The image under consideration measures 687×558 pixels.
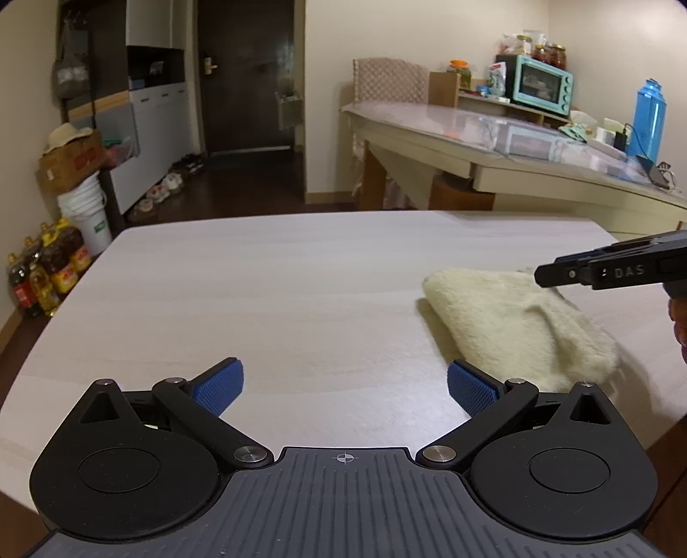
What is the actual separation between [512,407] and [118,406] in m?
0.111

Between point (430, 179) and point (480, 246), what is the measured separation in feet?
0.716

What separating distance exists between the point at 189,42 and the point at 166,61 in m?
0.294

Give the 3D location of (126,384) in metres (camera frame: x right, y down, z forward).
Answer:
(-0.161, 0.075, 0.190)

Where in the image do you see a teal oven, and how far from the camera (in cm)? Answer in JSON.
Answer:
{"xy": [543, 86], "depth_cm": 134.6}

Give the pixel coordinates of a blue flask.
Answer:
(651, 120)

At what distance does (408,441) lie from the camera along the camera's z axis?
0.173 m

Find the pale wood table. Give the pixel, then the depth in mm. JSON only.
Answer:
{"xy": [258, 292], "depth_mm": 284}

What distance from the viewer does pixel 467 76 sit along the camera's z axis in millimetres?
1440

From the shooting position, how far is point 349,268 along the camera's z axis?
31.9 cm

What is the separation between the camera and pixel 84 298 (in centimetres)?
26.5

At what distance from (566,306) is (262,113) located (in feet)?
10.721

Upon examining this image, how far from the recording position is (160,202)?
208.5cm

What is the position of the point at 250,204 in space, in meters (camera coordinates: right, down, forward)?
(-0.623, -0.524, 2.045)

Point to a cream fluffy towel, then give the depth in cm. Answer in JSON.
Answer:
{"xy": [515, 322], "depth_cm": 22.6}

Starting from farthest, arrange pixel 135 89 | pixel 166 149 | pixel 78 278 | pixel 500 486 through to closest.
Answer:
1. pixel 166 149
2. pixel 135 89
3. pixel 78 278
4. pixel 500 486

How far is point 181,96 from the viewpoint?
2371 mm

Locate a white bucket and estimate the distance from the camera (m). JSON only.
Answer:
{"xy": [86, 215], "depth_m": 1.349}

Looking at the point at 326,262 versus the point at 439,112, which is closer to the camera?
the point at 326,262

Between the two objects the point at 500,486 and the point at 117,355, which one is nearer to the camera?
the point at 500,486

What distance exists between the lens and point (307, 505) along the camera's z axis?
0.157 feet

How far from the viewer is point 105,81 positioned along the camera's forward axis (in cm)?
141.3
